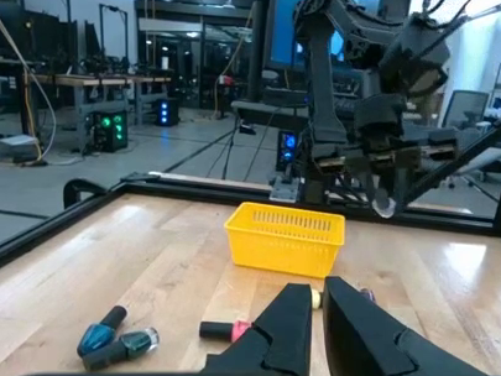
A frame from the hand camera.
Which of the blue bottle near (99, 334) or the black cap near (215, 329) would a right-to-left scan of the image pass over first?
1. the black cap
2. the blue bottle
1
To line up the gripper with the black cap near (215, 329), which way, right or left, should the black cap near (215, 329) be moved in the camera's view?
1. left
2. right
2
